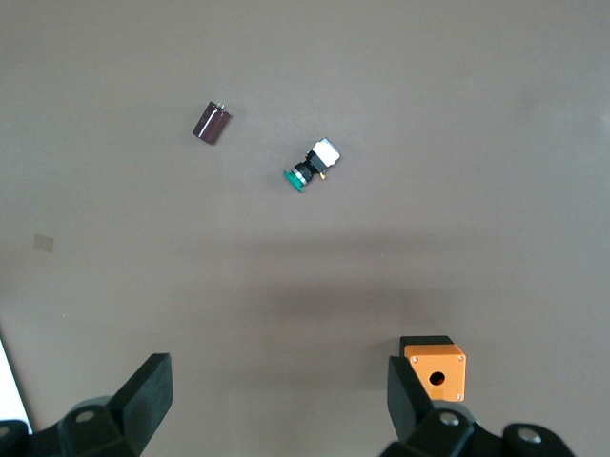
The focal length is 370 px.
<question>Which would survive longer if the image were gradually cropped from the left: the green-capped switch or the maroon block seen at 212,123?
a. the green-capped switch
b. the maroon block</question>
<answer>a.</answer>
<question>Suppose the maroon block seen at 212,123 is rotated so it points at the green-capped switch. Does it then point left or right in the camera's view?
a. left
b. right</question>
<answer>b.</answer>
